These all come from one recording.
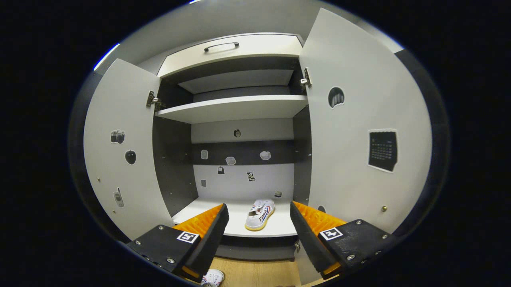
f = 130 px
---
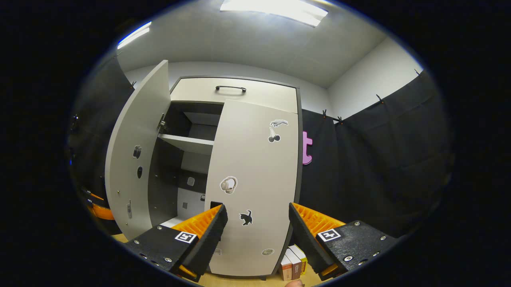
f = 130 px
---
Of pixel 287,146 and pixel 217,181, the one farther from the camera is pixel 287,146.
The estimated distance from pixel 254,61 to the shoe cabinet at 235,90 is 168.8 cm.
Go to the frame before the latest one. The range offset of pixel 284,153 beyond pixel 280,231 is 24.6 cm.
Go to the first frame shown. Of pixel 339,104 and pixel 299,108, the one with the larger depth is pixel 299,108.
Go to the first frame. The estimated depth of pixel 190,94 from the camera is 53.1 cm.
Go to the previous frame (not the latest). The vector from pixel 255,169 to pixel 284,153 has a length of 15.7 cm.
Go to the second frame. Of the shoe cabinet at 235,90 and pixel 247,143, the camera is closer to pixel 247,143.
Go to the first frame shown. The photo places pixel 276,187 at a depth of 57.5 cm.
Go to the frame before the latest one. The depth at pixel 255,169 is 57.5 cm.
